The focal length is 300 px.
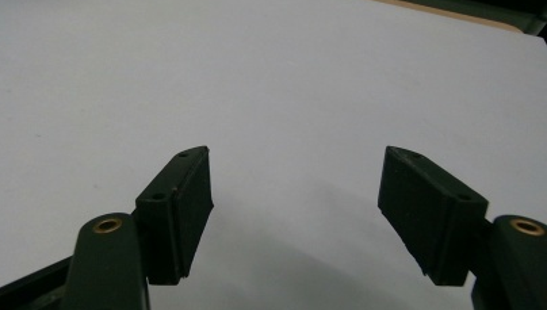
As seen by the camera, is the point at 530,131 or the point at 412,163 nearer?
the point at 412,163

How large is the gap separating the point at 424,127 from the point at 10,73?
26.7 cm

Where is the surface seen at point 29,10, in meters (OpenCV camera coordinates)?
(-0.211, -0.125, 0.250)

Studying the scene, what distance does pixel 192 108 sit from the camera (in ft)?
0.585

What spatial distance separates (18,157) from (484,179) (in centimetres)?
24.0

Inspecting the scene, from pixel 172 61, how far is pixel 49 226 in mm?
137

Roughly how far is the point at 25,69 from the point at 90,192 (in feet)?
0.408

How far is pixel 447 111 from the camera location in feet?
0.654

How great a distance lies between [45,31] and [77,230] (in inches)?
7.66

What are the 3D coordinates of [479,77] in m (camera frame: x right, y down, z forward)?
(0.165, -0.062, 0.235)

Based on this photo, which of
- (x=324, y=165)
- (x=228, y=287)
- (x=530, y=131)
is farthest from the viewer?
(x=530, y=131)

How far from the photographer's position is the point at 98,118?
6.52 inches

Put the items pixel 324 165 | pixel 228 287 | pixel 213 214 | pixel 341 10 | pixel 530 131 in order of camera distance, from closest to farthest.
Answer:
pixel 228 287
pixel 213 214
pixel 324 165
pixel 530 131
pixel 341 10

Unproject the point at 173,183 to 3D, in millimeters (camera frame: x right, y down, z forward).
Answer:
(-25, 7, 73)

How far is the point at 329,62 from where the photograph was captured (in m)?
0.230

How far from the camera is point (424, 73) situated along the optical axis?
0.232 meters

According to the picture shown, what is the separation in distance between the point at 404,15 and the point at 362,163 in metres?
0.236

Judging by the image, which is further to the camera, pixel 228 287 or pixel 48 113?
pixel 48 113

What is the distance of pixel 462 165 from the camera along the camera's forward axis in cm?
16.5

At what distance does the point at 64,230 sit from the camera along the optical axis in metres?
0.118

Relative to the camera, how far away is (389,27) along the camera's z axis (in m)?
0.289

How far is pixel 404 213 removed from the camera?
86 mm

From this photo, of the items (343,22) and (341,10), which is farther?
(341,10)
